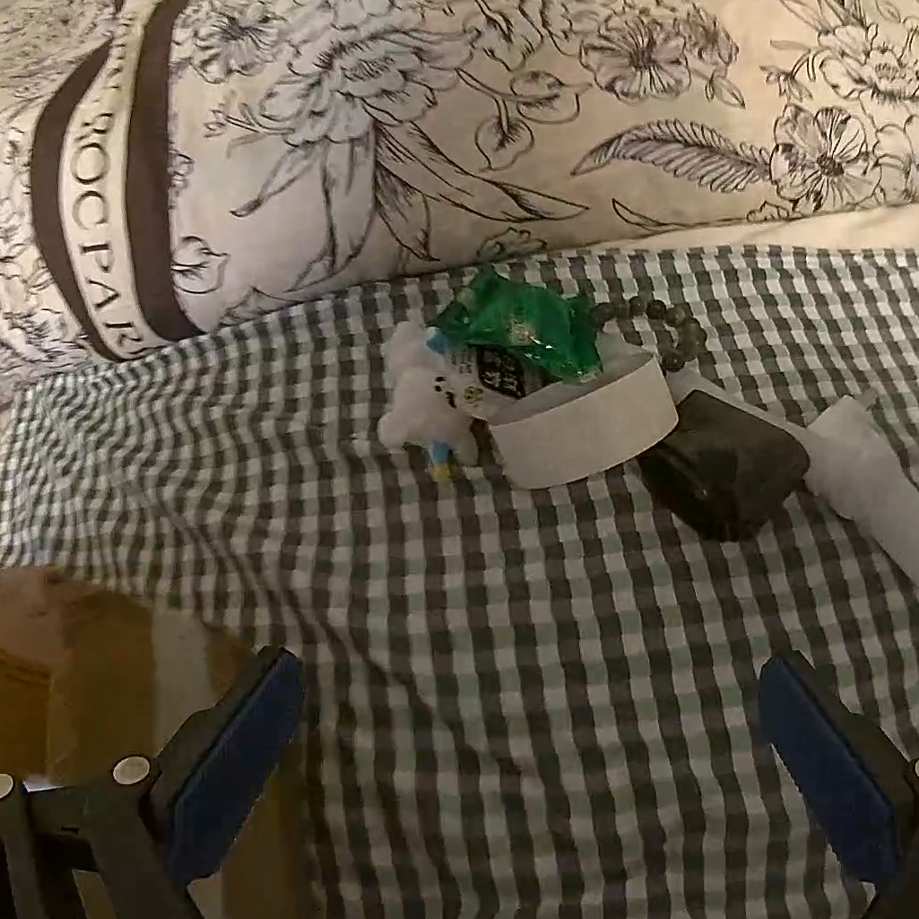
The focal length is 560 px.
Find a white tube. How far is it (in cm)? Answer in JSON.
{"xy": [884, 502], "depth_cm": 21.5}
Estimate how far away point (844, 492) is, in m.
0.226
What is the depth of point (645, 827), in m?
0.194
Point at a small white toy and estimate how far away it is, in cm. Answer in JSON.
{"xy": [427, 412], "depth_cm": 25.4}
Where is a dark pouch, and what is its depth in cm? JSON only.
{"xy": [723, 466], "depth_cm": 21.7}
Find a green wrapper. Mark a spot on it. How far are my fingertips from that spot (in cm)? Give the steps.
Where the fingertips would meet: at (530, 640), depth: about 13.1 cm
Green wrapper: at (525, 327), depth: about 26.5 cm
Ahead = object depth - fingertip depth = 26.5 - 13.1 = 13.4 cm
Right of the fingertips: about -0.3 cm
Down from the fingertips: about -11.8 cm
Straight-line distance = sqrt(ahead^2 + right^2 + down^2) = sqrt(13.4^2 + (-0.3)^2 + (-11.8)^2) = 17.9 cm
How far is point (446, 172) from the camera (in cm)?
27.4
